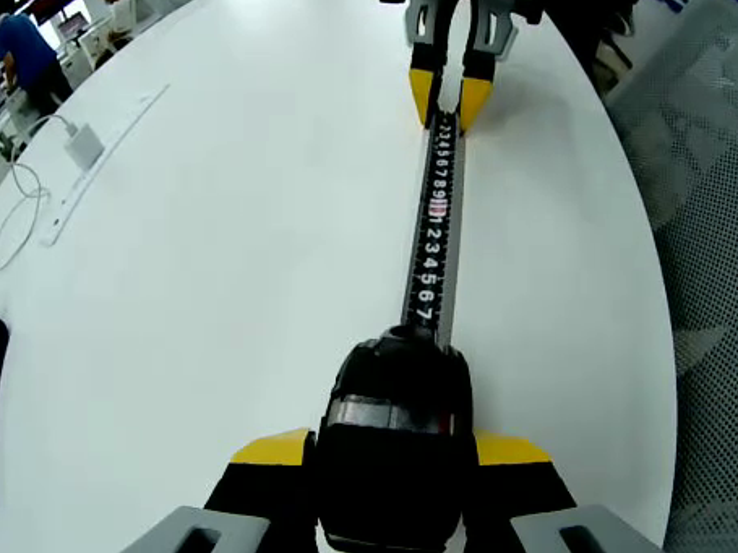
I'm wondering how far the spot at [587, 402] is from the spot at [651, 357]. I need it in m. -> 0.05 metres
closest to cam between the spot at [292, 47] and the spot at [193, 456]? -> the spot at [193, 456]
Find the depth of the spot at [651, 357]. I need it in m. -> Roughly 0.15 metres.
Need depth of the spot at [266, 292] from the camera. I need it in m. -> It's roughly 0.21 metres from the lens.
